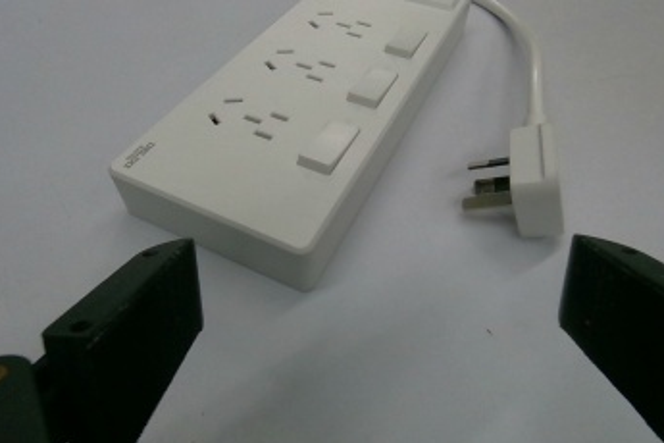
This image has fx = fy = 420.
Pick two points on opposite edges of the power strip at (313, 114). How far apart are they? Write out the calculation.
Physical size ~ 8.8 cm
Opposite edges: (227, 64), (388, 159)
Size in pixels = sqrt((388 - 227)**2 + (159 - 64)**2) = 187 px
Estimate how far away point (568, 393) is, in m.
0.133
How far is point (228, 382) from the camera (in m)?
0.133
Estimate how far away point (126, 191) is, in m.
0.160
